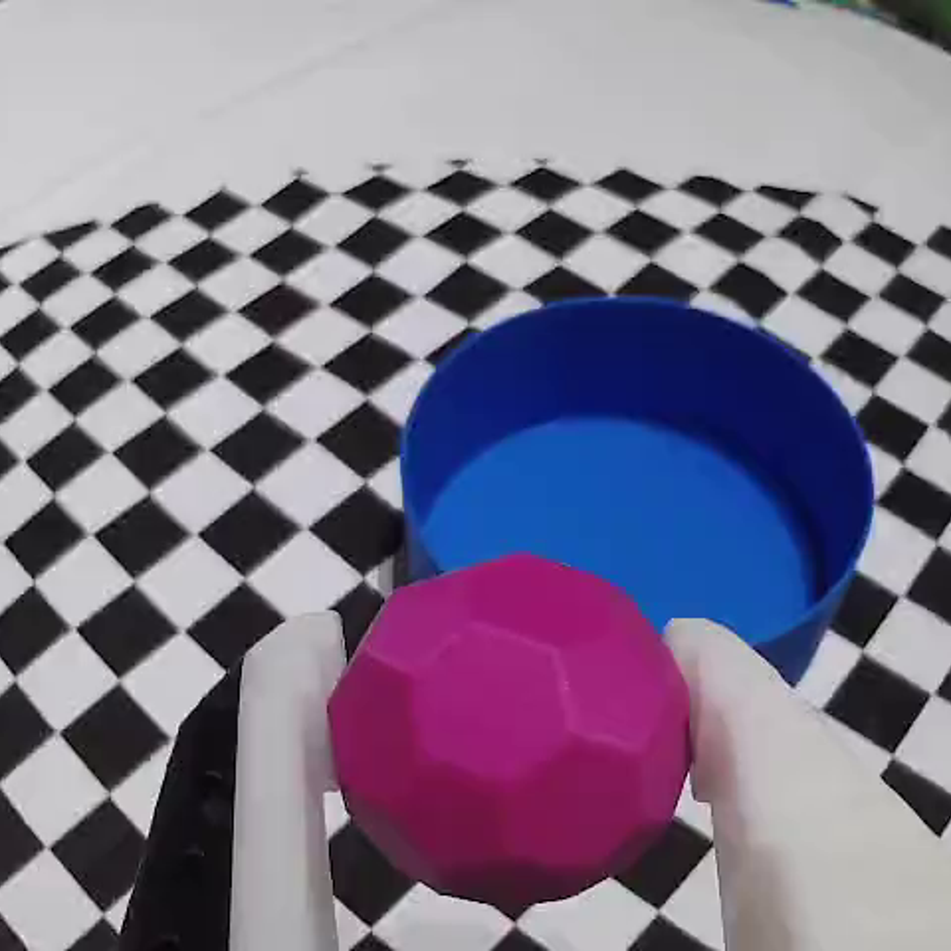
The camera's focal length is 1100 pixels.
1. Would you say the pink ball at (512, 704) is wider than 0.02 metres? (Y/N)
Y
